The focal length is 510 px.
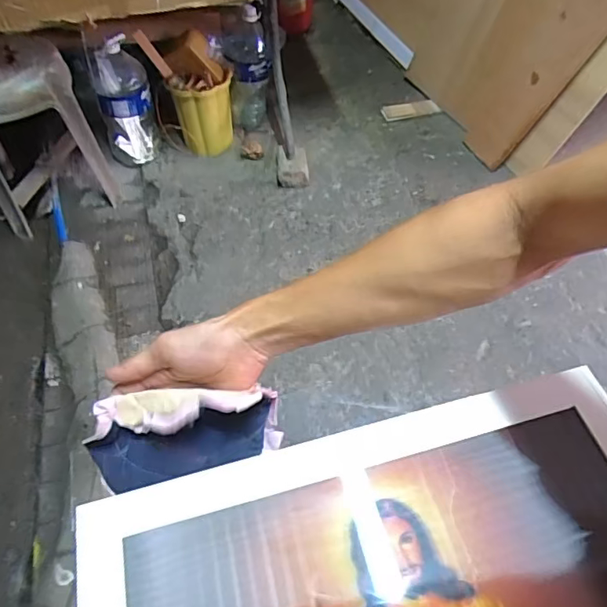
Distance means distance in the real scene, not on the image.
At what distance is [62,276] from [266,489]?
1.253 metres

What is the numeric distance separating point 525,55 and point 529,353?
97.0 cm

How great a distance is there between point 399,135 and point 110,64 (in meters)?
1.009

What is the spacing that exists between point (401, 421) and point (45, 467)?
1.049m

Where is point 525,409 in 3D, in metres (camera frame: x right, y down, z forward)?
(0.183, 0.088, 0.419)

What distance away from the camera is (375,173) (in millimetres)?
1732

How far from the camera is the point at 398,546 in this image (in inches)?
14.34

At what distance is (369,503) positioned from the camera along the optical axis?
14.99 inches

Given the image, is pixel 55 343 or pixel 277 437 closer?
pixel 277 437

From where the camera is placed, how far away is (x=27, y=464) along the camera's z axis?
1195 mm

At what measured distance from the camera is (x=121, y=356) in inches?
52.29

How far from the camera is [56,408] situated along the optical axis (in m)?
1.240

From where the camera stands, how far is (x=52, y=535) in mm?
1067

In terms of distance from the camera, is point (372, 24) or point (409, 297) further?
point (372, 24)

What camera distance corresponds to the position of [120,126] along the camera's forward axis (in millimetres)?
1688

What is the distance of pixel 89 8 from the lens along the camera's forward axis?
46.42 inches

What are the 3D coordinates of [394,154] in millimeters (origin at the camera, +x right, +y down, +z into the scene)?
(322, -531, 1805)

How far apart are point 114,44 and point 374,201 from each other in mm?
922

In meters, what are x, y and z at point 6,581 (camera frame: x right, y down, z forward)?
(-0.607, 0.569, 1.039)

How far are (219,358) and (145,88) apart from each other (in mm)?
1507

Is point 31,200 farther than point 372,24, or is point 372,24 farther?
point 372,24

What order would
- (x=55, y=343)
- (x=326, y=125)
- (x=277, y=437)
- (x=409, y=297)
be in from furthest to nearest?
(x=326, y=125) > (x=55, y=343) > (x=277, y=437) > (x=409, y=297)

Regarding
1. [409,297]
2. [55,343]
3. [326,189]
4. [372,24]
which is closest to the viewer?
[409,297]
